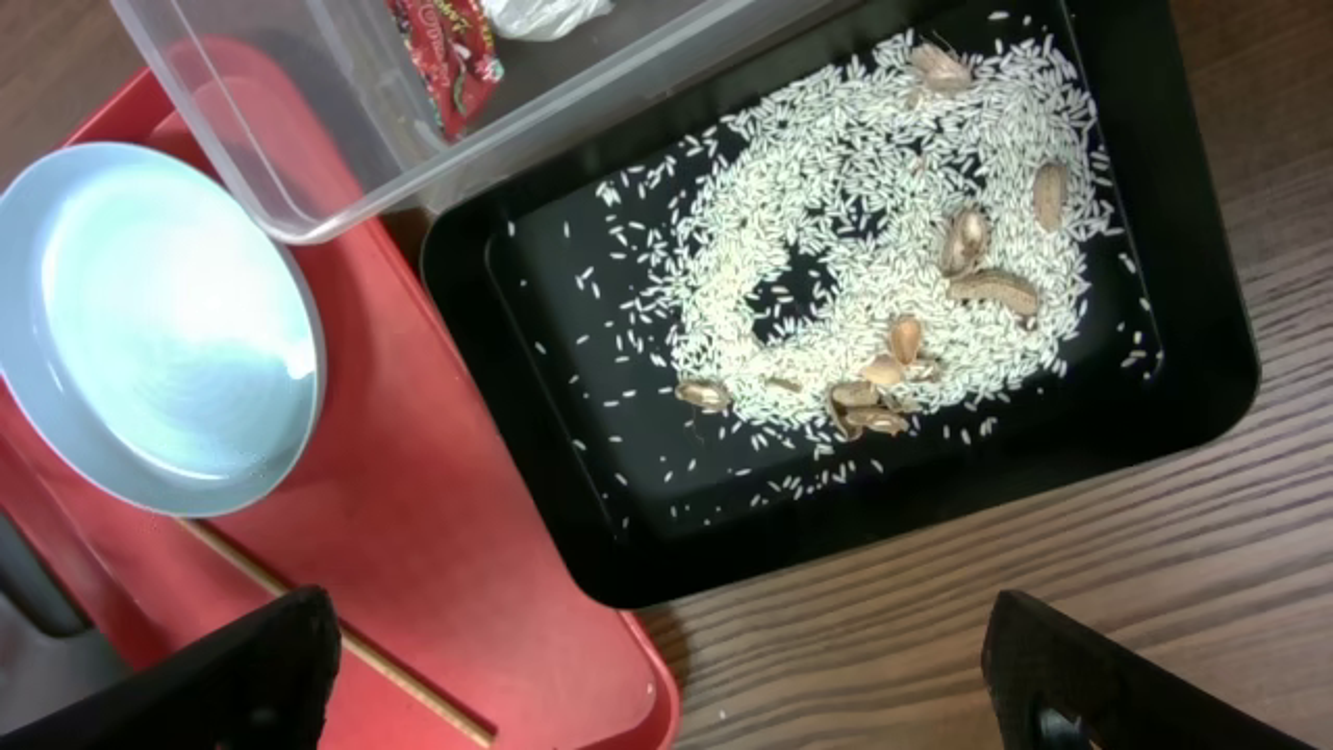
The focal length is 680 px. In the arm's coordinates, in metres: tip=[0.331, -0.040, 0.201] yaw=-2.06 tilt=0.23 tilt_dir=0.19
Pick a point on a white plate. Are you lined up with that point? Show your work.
White plate: pixel (163, 336)
Where the gripper would land: (731, 337)
Offset right in the picture ~ -0.289 m
Offset up in the picture ~ -0.011 m
Picture right, in the arm's axes = (cos(yaw), sin(yaw)) = (cos(-2.06), sin(-2.06)) = (-0.470, -0.883)
Picture up, in the arm's axes = (-sin(yaw), cos(yaw)) = (0.883, -0.470)
Move = offset right * picture right + offset up * picture up = -0.289 * (-0.470, -0.883) + (-0.011) * (0.883, -0.470) = (0.126, 0.260) m
Goal = tip + move = (0.331, -0.040) + (0.126, 0.260) = (0.457, 0.220) m
Length of the move = sqrt(0.126**2 + 0.260**2) = 0.289 m
Lined up (within 0.02 m)? 0.289 >= 0.02, so no
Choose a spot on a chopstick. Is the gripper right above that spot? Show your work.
Chopstick: pixel (242, 563)
Where the gripper would land: (731, 337)
Offset right in the picture ~ -0.268 m
Offset up in the picture ~ -0.140 m
Picture right, in the arm's axes = (cos(yaw), sin(yaw)) = (cos(-2.06), sin(-2.06)) = (-0.470, -0.883)
Picture up, in the arm's axes = (-sin(yaw), cos(yaw)) = (0.883, -0.470)
Move = offset right * picture right + offset up * picture up = -0.268 * (-0.470, -0.883) + (-0.140) * (0.883, -0.470) = (0.002, 0.302) m
Goal = tip + move = (0.331, -0.040) + (0.002, 0.302) = (0.333, 0.262) m
Length of the move = sqrt(0.002**2 + 0.302**2) = 0.302 m
Lined up (within 0.02 m)? 0.302 >= 0.02, so no
